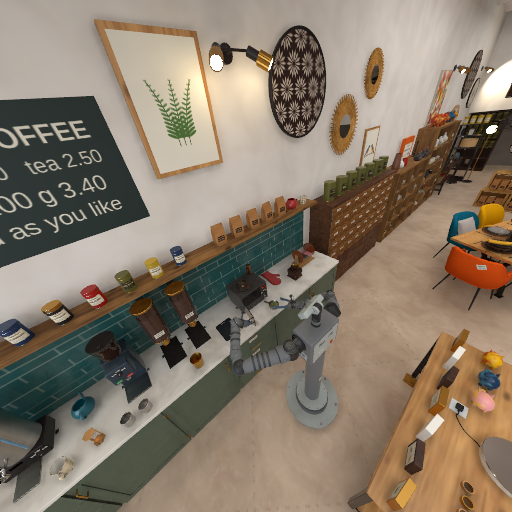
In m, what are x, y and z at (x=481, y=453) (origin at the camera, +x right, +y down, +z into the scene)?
(1.299, 1.138, 1.104)

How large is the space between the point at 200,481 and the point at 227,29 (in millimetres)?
3598

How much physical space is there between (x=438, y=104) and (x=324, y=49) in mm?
4473

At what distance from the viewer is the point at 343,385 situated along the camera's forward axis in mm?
2164

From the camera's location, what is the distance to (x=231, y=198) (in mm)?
1832

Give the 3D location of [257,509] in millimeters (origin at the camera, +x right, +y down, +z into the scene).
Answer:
(12, 2045, 1546)

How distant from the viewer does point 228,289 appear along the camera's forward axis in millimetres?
2076

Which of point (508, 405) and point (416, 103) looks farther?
point (416, 103)

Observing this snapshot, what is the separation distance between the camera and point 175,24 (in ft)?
3.745

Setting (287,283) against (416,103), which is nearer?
(287,283)

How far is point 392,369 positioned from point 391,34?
13.635 feet

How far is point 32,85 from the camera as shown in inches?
35.70

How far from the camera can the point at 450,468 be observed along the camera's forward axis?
3.580 feet

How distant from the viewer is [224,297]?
2261 mm

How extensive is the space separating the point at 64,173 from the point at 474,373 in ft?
10.018

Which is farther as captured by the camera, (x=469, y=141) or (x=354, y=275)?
(x=469, y=141)

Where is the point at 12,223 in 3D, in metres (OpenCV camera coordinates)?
(-1.299, -0.173, 1.023)

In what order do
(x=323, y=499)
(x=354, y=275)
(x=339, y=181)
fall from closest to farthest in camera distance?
(x=323, y=499) < (x=339, y=181) < (x=354, y=275)

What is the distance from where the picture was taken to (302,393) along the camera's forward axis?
203.3 cm

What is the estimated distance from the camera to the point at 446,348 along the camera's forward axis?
1606 millimetres

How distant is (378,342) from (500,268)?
162.5 centimetres

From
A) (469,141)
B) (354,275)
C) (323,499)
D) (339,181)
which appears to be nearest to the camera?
(323,499)

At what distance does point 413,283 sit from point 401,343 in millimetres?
1282
